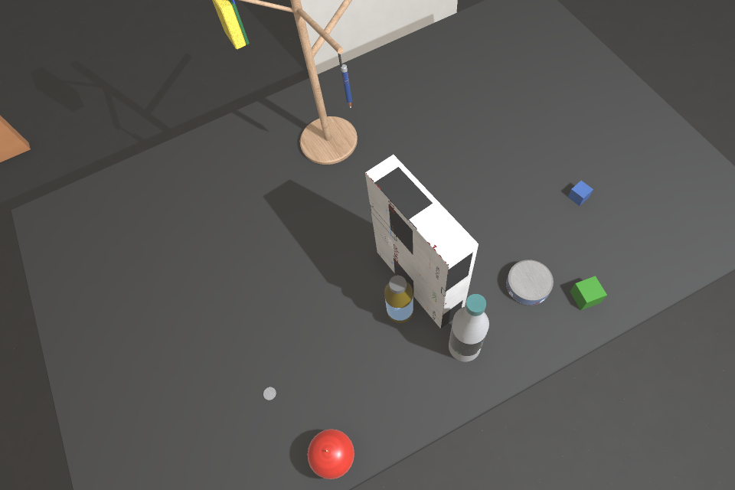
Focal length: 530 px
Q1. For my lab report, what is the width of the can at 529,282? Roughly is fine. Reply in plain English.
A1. 8 centimeters

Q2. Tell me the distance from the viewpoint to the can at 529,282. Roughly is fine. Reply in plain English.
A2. The depth is 103 centimeters.

